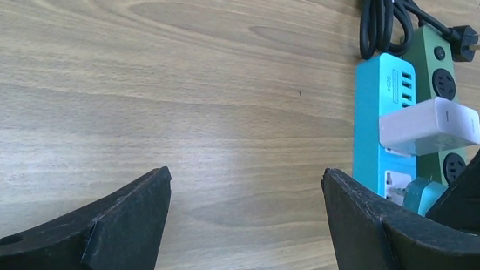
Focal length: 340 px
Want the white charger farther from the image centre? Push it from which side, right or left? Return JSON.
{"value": "left"}
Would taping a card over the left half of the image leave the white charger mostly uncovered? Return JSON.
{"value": "yes"}
